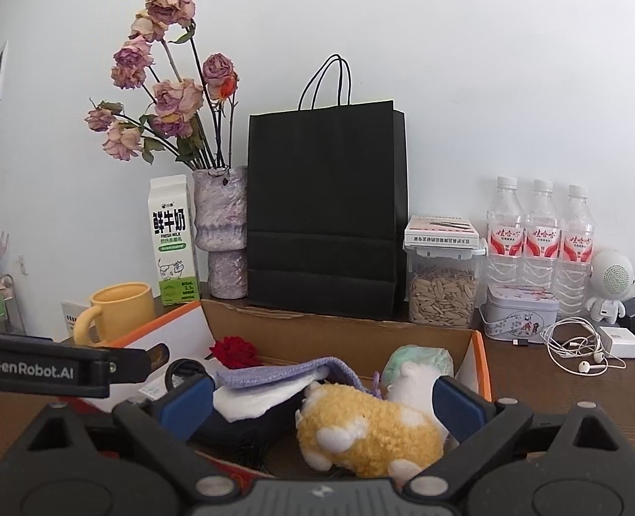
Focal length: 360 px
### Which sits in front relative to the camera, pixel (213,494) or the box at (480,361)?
Pixel (213,494).

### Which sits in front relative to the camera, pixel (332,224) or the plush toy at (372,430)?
The plush toy at (372,430).

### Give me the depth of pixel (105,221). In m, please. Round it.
Around 0.93 meters.

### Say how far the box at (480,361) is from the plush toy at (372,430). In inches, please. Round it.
Around 5 inches.

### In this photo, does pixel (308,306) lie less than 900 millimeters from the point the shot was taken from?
Yep.

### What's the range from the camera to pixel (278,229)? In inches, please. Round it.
Around 23 inches.

